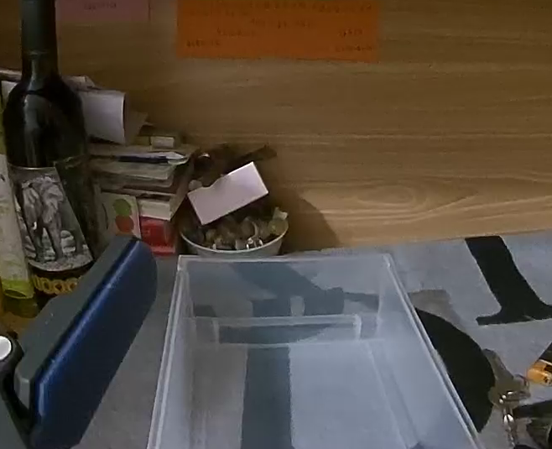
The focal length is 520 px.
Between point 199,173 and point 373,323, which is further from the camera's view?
point 199,173

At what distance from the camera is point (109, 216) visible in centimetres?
46.2

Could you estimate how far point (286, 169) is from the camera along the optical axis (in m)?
0.56

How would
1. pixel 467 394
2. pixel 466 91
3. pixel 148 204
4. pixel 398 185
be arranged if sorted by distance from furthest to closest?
1. pixel 398 185
2. pixel 466 91
3. pixel 148 204
4. pixel 467 394

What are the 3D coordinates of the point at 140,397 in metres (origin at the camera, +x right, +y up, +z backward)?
(-0.102, -0.130, -0.359)

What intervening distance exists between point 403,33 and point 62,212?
0.37 m

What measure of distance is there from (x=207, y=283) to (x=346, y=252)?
183 mm

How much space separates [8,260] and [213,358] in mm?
200

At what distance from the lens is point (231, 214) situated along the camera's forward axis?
1.666 ft

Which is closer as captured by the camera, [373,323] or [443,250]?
[373,323]

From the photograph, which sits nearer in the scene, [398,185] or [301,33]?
[301,33]

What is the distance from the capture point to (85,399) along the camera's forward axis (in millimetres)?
87

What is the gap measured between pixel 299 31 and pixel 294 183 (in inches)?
6.44

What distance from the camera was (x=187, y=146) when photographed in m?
0.51

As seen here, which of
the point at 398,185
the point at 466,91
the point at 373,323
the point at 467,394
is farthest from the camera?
the point at 398,185

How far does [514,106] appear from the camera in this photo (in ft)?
1.71

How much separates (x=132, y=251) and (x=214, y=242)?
38.2cm

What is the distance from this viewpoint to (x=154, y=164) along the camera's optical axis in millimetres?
444

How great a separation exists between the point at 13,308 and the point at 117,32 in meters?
0.30

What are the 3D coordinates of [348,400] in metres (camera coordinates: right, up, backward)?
(0.047, -0.130, -0.358)

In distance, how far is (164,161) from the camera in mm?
450

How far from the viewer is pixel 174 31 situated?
0.49 meters

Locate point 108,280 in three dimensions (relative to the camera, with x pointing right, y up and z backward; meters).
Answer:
(-0.034, -0.013, -0.101)
